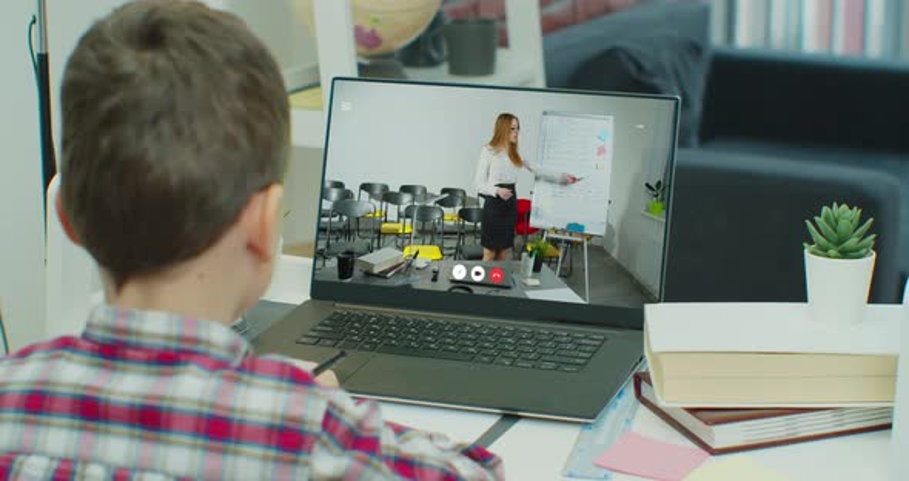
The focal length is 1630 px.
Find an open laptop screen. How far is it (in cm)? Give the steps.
Position in the image: (493, 199)
Edges: (321, 196), (666, 205)
Apparent span = sqrt((666 - 321)^2 + (205 - 196)^2) = 345 px
Actual span ≈ 35.1 cm
Depth = focal length * actual span / apparent span = 1630 * 35.1 / 345 = 165.8 cm
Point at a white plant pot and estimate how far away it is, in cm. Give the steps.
Position in the image: (838, 289)
Edges: (837, 259), (838, 326)
Apparent span = sqrt((838 - 837)^2 + (326 - 259)^2) = 67 px
Actual span ≈ 6.0 cm
Depth = focal length * actual span / apparent span = 1630 * 6.0 / 67 = 146.0 cm
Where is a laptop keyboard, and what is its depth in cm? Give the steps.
Position in the image: (455, 339)
Edges: (301, 336), (593, 352)
Apparent span = sqrt((593 - 301)^2 + (352 - 336)^2) = 292 px
Actual span ≈ 28.4 cm
Depth = focal length * actual span / apparent span = 1630 * 28.4 / 292 = 158.5 cm
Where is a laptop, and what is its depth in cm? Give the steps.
Position in the image: (464, 296)
Edges: (264, 352), (674, 154)
Apparent span = sqrt((674 - 264)^2 + (352 - 154)^2) = 455 px
Actual span ≈ 45.4 cm
Depth = focal length * actual span / apparent span = 1630 * 45.4 / 455 = 162.6 cm
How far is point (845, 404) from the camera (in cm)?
142.7
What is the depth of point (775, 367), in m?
1.424
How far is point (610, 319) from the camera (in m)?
1.622
